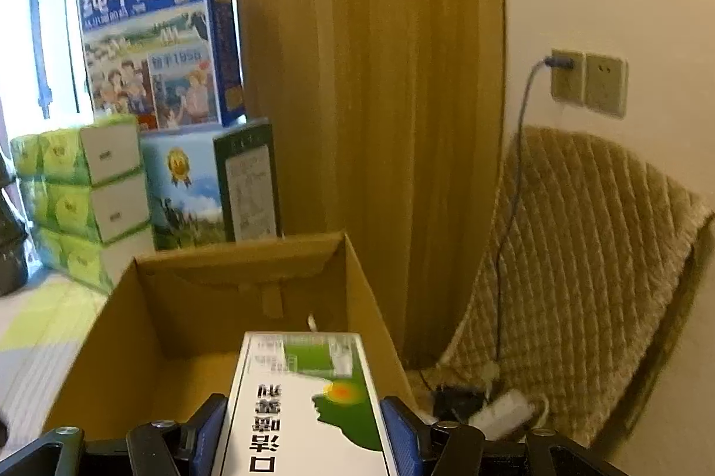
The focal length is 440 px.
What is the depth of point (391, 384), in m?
0.27
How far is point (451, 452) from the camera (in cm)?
8.1
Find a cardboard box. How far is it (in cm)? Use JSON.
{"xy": [157, 19], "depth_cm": 49.6}
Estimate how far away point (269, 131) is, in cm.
61.0
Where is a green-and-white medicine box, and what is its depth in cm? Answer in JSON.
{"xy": [303, 448], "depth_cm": 11.2}
